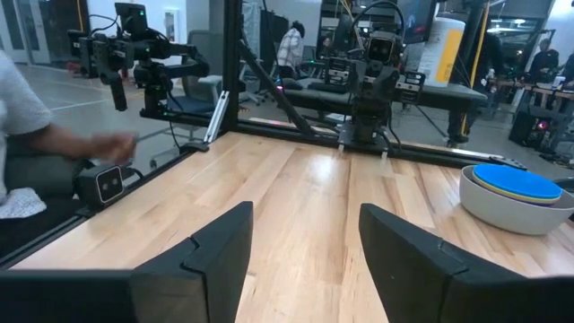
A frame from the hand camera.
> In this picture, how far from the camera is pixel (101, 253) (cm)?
around 33.0 cm
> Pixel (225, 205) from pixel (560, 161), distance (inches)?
around 180.4 in
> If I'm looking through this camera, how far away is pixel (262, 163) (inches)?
around 24.0 in
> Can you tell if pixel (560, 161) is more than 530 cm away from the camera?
nope
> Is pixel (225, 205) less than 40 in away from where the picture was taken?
yep
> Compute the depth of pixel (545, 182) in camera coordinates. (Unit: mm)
around 477 mm
